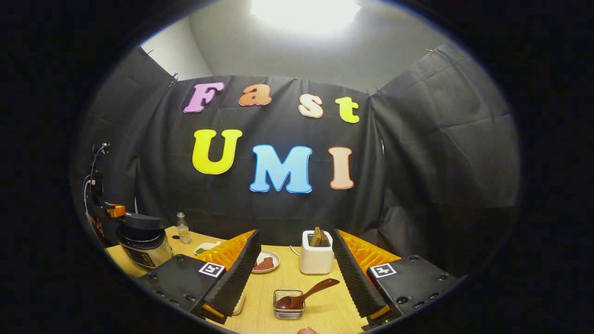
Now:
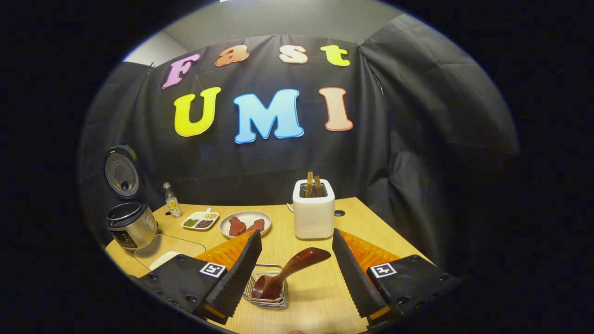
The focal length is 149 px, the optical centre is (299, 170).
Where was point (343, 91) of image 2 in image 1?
[349, 151]
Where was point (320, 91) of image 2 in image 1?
[329, 150]
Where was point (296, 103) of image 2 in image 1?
[308, 162]
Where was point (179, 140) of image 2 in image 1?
[195, 173]
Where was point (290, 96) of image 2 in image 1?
[304, 154]
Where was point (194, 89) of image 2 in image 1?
[215, 125]
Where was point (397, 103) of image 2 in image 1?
[394, 163]
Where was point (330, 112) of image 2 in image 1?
[336, 171]
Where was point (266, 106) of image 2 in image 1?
[282, 161]
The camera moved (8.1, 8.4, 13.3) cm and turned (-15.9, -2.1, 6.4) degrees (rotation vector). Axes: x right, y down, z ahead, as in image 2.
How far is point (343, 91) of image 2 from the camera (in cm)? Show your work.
In image 1: (349, 151)
Lens distortion: too large to triangulate
Depth: about 73.6 cm
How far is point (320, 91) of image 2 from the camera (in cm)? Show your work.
In image 1: (329, 150)
Lens distortion: too large to triangulate
Depth: about 72.4 cm
